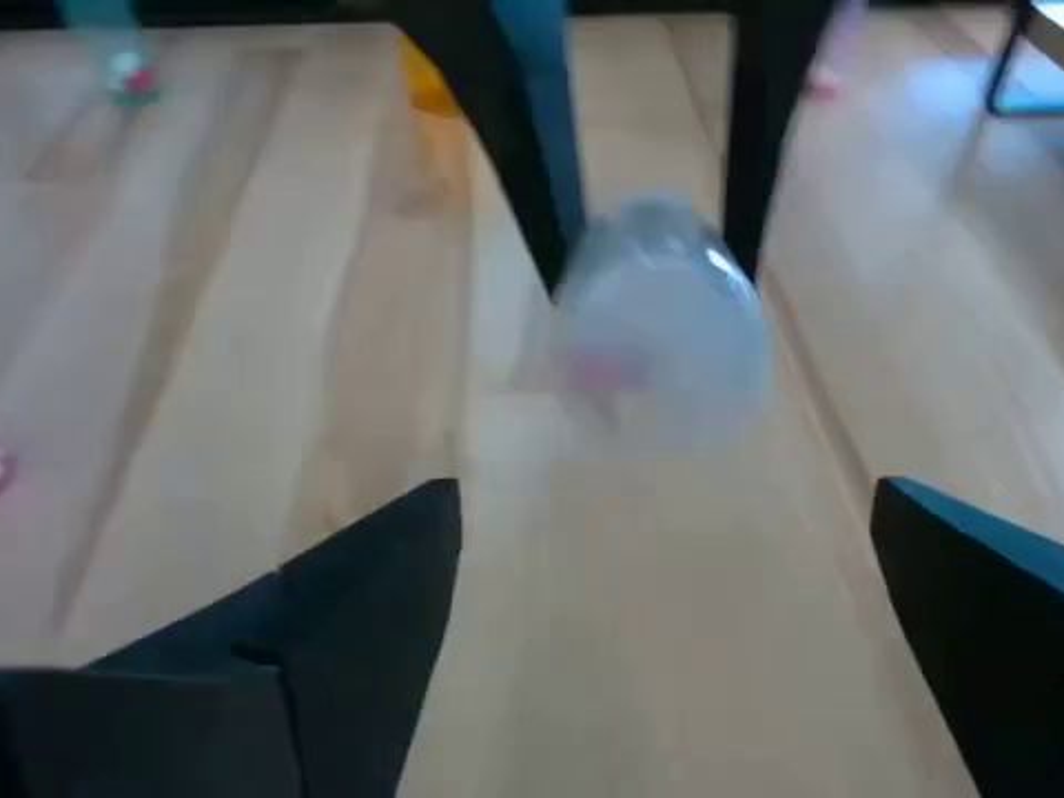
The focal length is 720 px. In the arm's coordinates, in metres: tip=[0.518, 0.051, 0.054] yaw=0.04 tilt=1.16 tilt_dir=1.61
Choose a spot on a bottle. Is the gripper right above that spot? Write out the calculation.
Bottle: pixel (663, 324)
Spot straight below the gripper: (665, 687)
Offset right in the picture: about -0.003 m
Offset up in the picture: about 0.017 m
Picture right, in the arm's axes = (cos(yaw), sin(yaw)) = (cos(0.04), sin(0.04)) = (0.999, 0.040)
Picture up, in the arm's axes = (-sin(yaw), cos(yaw)) = (-0.040, 0.999)
Move = offset right * picture right + offset up * picture up = -0.003 * (0.999, 0.040) + 0.017 * (-0.040, 0.999) = (-0.004, 0.017) m
New position = tip + move = (0.518, 0.051) + (-0.004, 0.017) = (0.514, 0.068) m
Distance to move = sqrt((-0.004)^2 + 0.017^2) = 0.017 m
Lined up (within 0.02 m)? 0.017 < 0.02, so yes
